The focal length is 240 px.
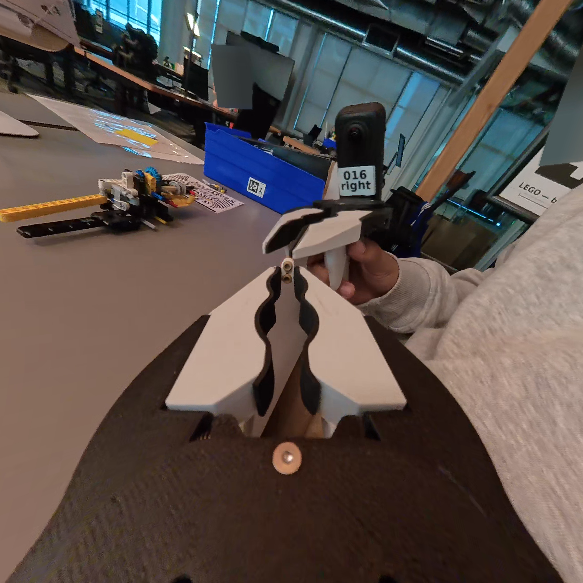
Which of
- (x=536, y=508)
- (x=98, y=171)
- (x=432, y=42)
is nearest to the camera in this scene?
(x=536, y=508)

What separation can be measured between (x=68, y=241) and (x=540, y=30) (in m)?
3.24

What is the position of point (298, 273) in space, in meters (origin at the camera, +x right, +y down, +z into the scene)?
(0.003, -0.009, 0.125)

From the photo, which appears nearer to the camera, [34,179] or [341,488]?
[341,488]

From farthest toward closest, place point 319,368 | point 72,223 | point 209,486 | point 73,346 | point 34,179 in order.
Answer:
point 34,179 > point 72,223 > point 73,346 > point 319,368 > point 209,486

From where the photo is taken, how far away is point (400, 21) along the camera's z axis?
154.39 inches

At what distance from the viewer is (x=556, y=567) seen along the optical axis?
0.312 ft

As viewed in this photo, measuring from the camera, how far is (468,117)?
86.20 inches

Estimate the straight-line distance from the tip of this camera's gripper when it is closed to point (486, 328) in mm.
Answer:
163

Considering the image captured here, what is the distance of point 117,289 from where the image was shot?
0.697ft

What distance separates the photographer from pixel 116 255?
0.25 meters

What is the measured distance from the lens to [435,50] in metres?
4.64

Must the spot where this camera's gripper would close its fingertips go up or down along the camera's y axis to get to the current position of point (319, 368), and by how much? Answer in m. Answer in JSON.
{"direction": "down", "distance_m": 0.038}

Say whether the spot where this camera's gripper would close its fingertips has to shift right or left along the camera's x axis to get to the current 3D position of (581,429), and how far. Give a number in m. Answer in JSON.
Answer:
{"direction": "right", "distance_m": 0.138}

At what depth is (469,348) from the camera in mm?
189

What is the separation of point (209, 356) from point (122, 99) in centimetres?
277.6

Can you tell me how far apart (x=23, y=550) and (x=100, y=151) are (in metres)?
0.55

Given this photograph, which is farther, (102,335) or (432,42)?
(432,42)

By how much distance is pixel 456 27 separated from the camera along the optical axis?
3636 millimetres

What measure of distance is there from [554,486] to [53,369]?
266mm

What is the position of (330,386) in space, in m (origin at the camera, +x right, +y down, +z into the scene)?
(0.011, 0.027, 0.068)

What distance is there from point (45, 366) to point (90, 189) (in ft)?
0.92

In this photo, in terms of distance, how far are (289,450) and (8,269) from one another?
26.0cm

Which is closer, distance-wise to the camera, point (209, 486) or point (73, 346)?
point (209, 486)

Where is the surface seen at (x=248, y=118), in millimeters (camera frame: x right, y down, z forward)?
(-387, -1572, 2219)

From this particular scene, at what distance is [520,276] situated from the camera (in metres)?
0.19

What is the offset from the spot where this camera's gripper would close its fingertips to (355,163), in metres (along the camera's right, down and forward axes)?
(0.064, -0.114, 0.092)
